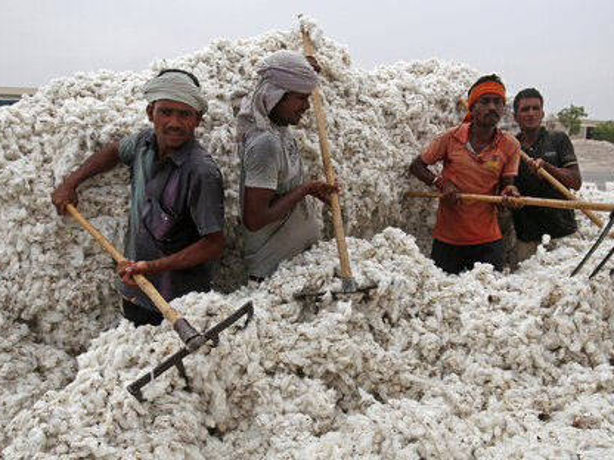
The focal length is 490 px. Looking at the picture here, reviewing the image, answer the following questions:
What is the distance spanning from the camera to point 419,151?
11.5 feet

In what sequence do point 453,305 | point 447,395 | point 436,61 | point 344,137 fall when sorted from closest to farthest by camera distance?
point 447,395 → point 453,305 → point 344,137 → point 436,61

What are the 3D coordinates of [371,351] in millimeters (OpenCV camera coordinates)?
(271, 509, 2044)

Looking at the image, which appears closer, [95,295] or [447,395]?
[447,395]

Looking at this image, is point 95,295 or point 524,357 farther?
point 95,295

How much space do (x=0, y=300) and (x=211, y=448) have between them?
138 centimetres

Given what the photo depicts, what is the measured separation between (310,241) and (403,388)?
85 centimetres

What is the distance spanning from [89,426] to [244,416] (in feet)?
1.76

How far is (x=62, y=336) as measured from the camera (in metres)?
2.47

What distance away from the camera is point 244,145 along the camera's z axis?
2128 mm

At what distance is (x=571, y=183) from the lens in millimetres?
3048

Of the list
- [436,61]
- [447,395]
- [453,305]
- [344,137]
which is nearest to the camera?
[447,395]

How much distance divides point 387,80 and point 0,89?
2428 cm

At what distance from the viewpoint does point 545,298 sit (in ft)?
7.26

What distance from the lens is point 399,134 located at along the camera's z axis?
343 cm

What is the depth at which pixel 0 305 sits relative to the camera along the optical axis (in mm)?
2420

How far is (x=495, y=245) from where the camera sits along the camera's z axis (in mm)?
2968

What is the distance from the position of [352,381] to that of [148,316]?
93cm

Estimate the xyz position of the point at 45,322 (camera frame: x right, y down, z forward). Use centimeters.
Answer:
(-128, 45, 246)

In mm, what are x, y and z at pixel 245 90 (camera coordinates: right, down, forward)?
(-340, -782, 2768)

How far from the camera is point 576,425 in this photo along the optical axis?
5.93 ft

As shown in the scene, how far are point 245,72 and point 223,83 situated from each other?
5.9 inches
